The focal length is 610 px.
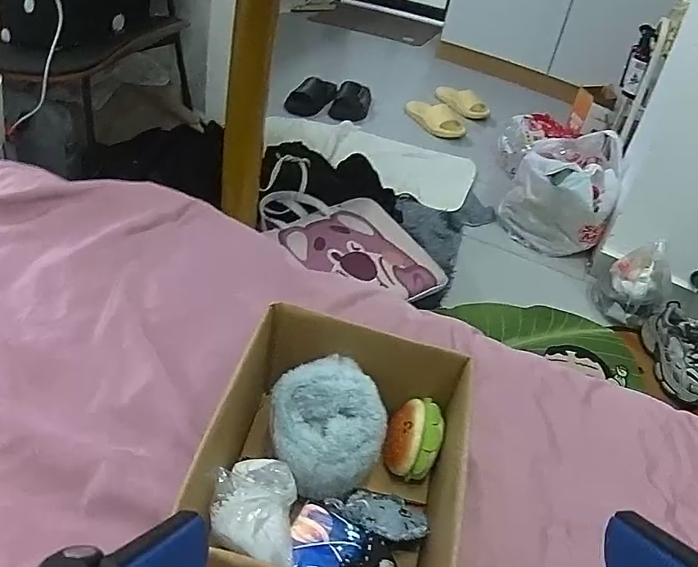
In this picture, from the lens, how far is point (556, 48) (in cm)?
223.6

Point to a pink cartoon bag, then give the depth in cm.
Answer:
(358,245), 120.6 cm

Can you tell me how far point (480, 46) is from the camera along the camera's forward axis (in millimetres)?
2369

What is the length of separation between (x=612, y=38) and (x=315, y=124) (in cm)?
127.3

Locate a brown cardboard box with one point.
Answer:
(443, 480)

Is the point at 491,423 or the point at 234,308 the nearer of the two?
the point at 491,423

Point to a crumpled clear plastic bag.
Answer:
(255, 508)

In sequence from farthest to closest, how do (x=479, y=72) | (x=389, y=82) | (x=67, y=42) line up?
(x=479, y=72) → (x=389, y=82) → (x=67, y=42)

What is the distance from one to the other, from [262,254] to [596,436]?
354mm

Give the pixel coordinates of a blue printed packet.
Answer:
(320, 537)

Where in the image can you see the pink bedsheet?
[5, 357]

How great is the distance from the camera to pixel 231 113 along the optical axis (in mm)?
1022

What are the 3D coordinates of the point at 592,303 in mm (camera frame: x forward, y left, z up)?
(1339, -563, -36)

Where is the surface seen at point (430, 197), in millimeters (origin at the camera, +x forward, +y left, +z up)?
(1553, -207, 224)

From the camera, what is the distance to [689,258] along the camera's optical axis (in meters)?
1.324

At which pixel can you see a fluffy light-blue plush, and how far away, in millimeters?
[325,426], 386 millimeters

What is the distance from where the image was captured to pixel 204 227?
607 mm

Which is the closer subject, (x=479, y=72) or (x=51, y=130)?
(x=51, y=130)

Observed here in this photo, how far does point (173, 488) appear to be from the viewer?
394 millimetres

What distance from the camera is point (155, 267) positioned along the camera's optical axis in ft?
1.841

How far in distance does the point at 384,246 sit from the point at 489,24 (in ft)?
5.074

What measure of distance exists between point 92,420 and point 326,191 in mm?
962

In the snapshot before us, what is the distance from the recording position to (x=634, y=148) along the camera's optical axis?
1.377 m
